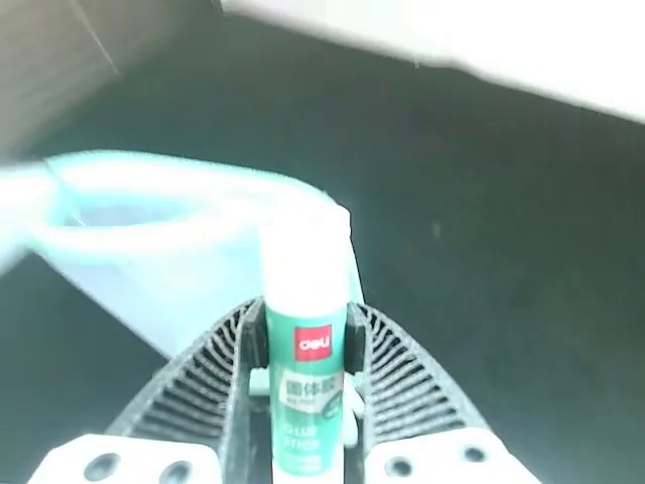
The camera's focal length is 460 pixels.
Q: How much is the distance from the spot at (333, 99) to the spot at (371, 378), in m?
A: Around 0.480 m, point to point.
Q: Is it the case that the spot at (155, 360) lies farther from the camera than the spot at (371, 378)? Return a boolean.
A: true
Q: What distance is the spot at (266, 337) from the camera at, in m?
A: The camera is 0.124 m from the spot at (266, 337).
Q: Compare the depth of the spot at (201, 157) and the spot at (500, 251). Which is farther?
A: The more distant is the spot at (201, 157).
Q: From where this photo was taken, how far away is the spot at (333, 99), in m?
A: 0.540 m.
Q: Depth estimate for the spot at (90, 353), please. Report lengths in m.
A: It's roughly 0.388 m from the lens.
